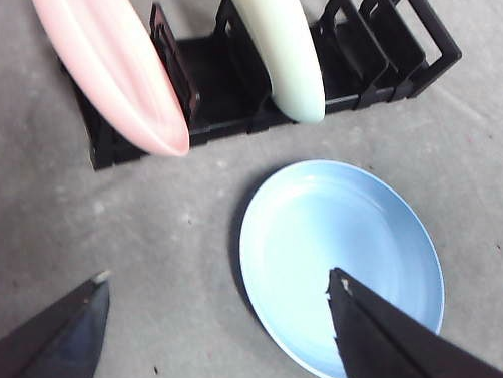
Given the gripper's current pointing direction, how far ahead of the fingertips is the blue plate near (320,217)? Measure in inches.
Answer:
11.7
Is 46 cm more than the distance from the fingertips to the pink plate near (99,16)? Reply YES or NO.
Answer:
YES
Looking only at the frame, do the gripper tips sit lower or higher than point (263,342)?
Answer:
higher
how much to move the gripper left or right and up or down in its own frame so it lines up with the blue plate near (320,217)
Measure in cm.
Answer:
right by 9.6 / down by 12.3
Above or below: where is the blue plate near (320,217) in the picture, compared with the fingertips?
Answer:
above
